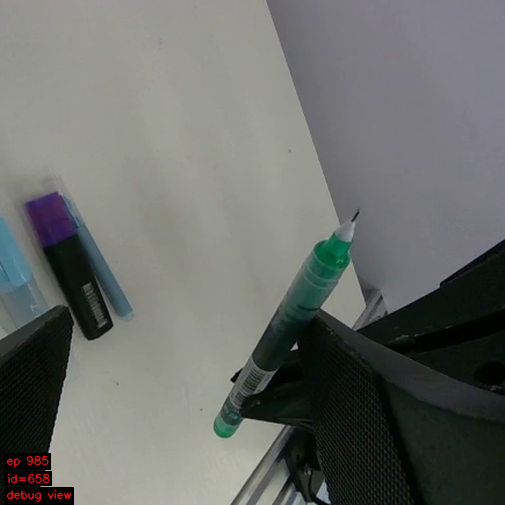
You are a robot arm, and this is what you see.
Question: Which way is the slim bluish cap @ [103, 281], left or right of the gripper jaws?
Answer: left

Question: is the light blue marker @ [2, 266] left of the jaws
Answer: Yes

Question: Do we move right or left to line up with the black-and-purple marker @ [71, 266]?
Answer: left

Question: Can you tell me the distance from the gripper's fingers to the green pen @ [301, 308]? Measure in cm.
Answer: 4.2

